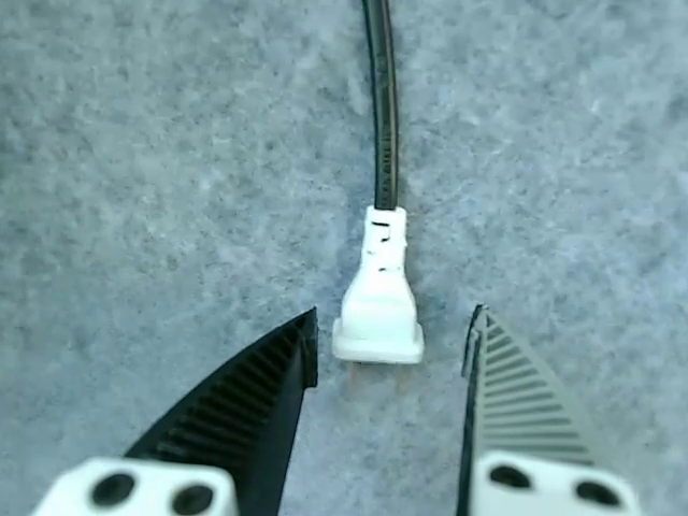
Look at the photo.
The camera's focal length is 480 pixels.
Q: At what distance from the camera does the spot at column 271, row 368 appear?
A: 4.2 inches
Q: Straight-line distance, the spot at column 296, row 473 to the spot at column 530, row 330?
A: 3.4 inches
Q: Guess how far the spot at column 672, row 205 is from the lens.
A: 4.5 inches
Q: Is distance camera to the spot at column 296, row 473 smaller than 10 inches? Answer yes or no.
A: yes
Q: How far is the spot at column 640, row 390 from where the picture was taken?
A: 5.3 inches
